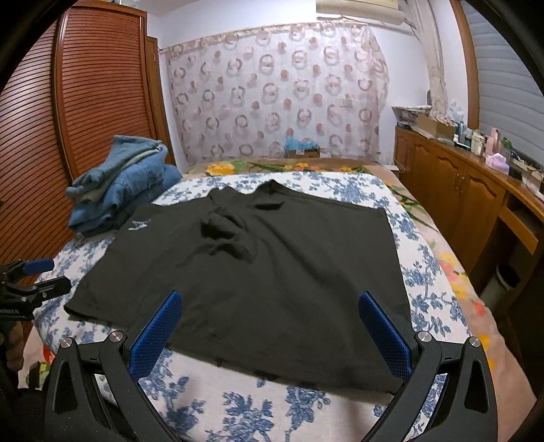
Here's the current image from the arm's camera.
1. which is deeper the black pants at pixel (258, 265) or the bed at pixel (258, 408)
Looks like the black pants.
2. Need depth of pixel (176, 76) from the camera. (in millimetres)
Estimated at 1673 millimetres.
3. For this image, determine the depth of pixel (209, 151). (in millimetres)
Estimated at 2162 millimetres.
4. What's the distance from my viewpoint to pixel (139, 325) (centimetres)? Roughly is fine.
7 centimetres from the camera.
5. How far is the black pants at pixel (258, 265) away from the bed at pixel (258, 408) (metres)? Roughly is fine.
Looks like 0.13 metres.
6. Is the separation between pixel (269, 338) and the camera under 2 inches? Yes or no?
no
